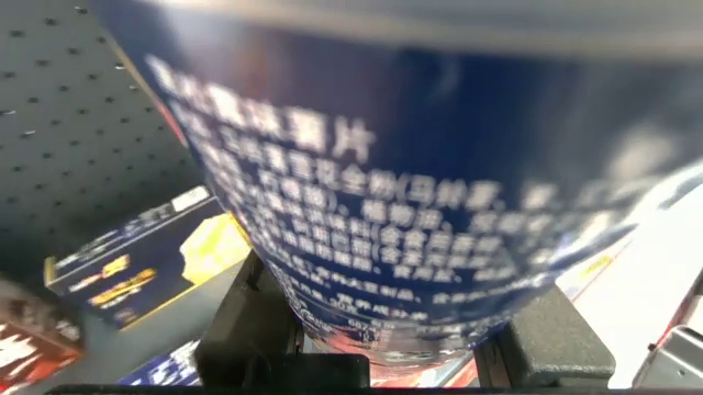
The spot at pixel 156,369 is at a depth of 10.0 inches.
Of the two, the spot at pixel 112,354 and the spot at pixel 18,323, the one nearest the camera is the spot at pixel 18,323.
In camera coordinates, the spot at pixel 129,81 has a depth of 11.9 inches.
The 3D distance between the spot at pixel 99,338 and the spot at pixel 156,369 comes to 5.1 inches.
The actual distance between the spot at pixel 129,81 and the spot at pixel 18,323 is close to 8.4 inches.
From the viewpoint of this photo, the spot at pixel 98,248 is 11.5 inches away.
